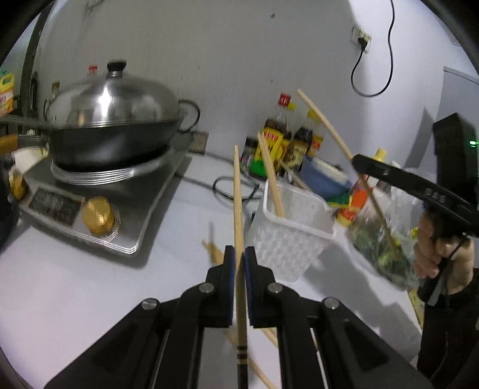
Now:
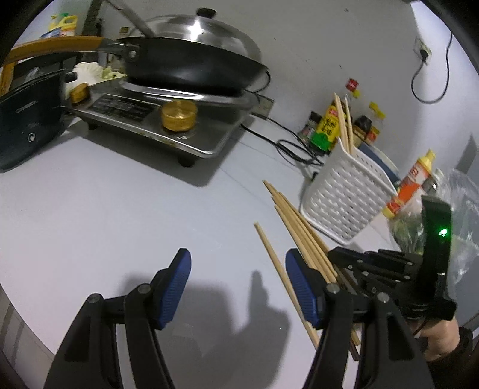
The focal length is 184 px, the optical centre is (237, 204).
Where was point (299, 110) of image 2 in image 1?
[234, 137]
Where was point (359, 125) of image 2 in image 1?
[300, 138]
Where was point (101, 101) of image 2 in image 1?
[38, 197]
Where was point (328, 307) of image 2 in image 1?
on the gripper
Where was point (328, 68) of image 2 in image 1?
[258, 85]
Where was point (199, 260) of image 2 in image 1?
hidden
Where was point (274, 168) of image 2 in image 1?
[211, 221]
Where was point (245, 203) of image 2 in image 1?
[183, 274]
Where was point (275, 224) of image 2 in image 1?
hidden
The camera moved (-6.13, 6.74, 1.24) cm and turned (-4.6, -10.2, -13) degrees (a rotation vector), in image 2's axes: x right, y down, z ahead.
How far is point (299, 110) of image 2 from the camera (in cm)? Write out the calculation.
Match in image 1: (234, 137)
Lens distortion: too large to triangulate
Depth ≈ 54.4 cm
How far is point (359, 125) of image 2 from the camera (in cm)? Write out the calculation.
Match in image 1: (300, 138)
Lens distortion: too large to triangulate
Depth ≈ 45.3 cm
